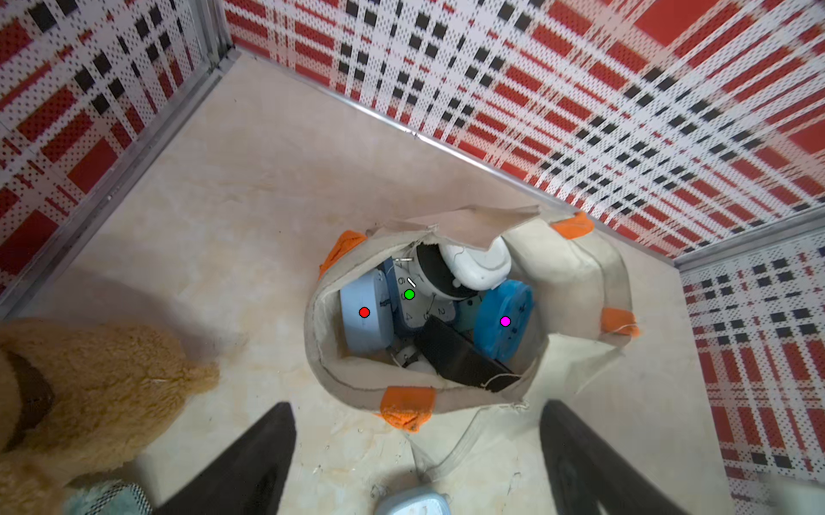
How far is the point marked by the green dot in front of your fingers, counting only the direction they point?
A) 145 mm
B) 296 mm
B
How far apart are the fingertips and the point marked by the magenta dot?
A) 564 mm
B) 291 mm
B
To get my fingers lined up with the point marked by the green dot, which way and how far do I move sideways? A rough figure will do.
11 mm to the left
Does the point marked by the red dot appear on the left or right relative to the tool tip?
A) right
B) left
B
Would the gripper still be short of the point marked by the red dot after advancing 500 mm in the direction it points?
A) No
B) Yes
A
